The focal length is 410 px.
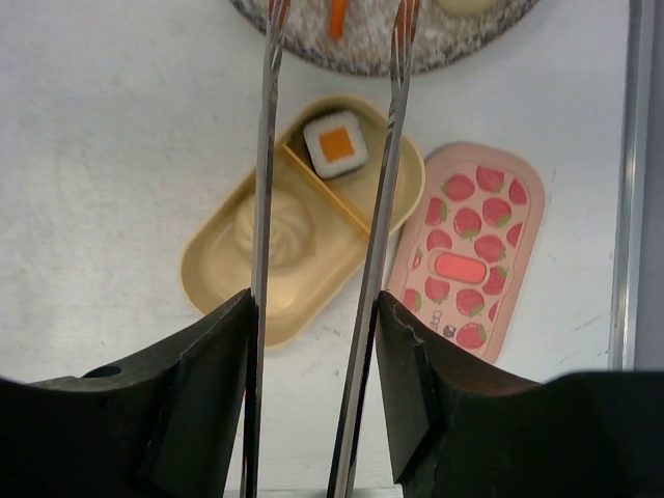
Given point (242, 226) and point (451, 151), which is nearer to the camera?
point (242, 226)

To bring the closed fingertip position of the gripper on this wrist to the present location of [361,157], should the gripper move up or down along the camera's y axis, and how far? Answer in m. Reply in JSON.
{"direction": "up", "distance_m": 0.087}

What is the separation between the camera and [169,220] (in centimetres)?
32.2

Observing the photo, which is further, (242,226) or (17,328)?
(17,328)

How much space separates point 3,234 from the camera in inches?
12.67

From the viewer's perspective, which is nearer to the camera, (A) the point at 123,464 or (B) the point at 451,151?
(A) the point at 123,464

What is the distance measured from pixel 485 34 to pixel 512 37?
34 mm

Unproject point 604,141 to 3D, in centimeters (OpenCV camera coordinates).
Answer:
(21.5, -9.0, 31.8)

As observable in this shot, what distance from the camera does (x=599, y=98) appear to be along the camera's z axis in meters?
0.313

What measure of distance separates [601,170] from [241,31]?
301 mm

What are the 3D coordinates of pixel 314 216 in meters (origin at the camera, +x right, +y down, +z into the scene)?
(-0.014, -0.030, 0.318)

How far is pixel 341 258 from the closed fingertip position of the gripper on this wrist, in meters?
0.173

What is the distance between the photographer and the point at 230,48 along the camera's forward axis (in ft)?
1.006

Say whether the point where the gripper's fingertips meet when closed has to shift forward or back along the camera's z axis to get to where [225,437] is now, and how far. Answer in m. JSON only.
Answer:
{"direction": "back", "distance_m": 0.044}

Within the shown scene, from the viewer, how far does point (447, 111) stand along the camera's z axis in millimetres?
313

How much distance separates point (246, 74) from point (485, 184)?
20.1cm

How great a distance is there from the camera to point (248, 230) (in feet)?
0.941

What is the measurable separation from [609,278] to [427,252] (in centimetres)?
15.5

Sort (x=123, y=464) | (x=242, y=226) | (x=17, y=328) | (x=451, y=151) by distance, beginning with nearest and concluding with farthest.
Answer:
(x=123, y=464), (x=242, y=226), (x=451, y=151), (x=17, y=328)

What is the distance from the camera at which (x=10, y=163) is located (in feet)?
1.034

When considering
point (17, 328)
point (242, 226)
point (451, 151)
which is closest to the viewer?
point (242, 226)

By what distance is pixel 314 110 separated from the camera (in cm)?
28.0

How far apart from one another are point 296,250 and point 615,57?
28.6 centimetres

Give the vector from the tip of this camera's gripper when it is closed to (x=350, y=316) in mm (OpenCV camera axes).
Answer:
(21, 34, 182)

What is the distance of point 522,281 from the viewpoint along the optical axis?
0.321m

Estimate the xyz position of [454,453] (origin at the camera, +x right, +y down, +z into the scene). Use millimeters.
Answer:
(18, 30, 61)

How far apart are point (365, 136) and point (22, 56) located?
0.268m
